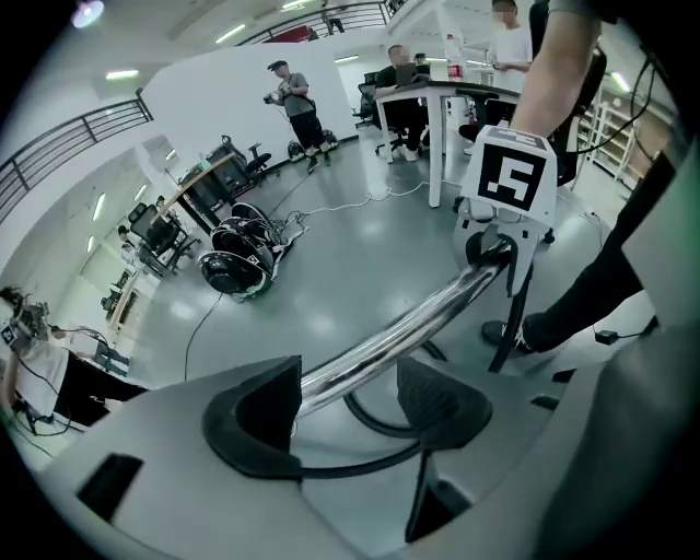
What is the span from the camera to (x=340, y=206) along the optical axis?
1.347 m

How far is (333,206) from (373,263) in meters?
0.784

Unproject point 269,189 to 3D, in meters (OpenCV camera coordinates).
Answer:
(-1.290, -1.409, 2.346)

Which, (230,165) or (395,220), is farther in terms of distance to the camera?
(230,165)

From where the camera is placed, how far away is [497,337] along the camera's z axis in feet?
1.593

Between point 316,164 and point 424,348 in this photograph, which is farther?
point 316,164

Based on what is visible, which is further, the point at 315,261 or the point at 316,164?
the point at 316,164

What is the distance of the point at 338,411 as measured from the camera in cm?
53.4

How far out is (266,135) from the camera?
101.63 inches

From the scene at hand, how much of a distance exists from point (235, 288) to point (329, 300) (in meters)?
0.530

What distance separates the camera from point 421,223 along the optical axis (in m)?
0.969

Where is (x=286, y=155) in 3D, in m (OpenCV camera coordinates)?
(-1.394, -2.667, 3.034)

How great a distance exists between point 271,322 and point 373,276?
0.617 metres

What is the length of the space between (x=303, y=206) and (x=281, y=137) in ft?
8.758

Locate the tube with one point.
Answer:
(415, 324)

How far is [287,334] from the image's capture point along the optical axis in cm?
79.2

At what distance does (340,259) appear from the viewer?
0.980 m

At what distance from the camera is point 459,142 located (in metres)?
1.720
